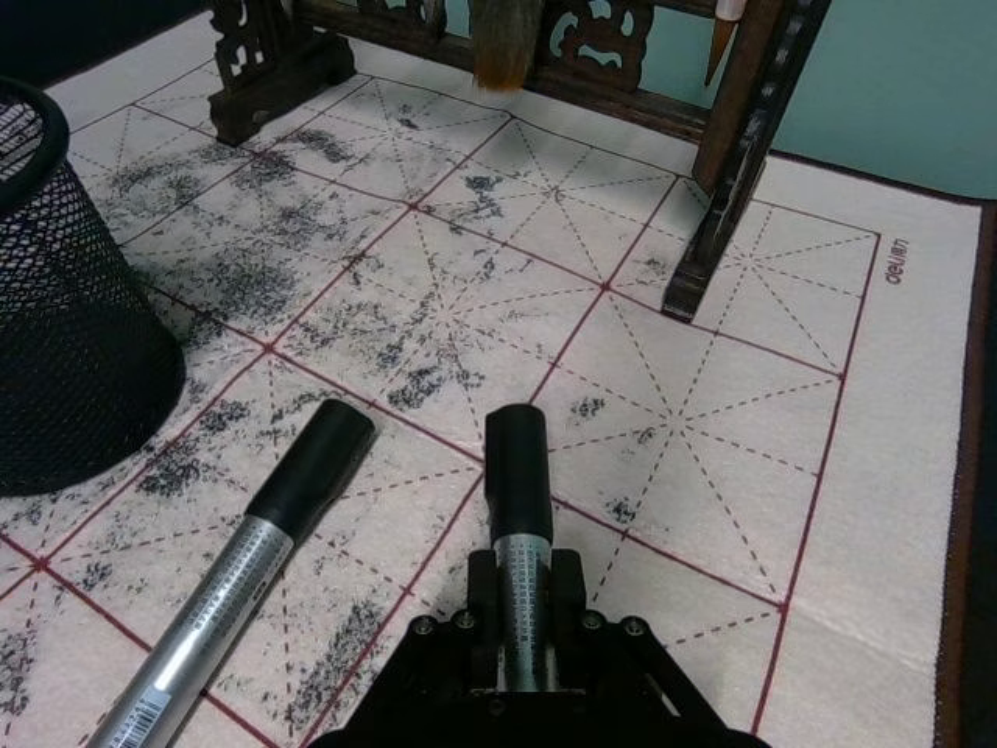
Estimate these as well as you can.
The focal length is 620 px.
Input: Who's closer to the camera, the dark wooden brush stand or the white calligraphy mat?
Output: the white calligraphy mat
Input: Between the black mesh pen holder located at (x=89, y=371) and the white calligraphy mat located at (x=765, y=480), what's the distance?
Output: 21.6 centimeters
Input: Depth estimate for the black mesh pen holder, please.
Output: 18.2 centimeters
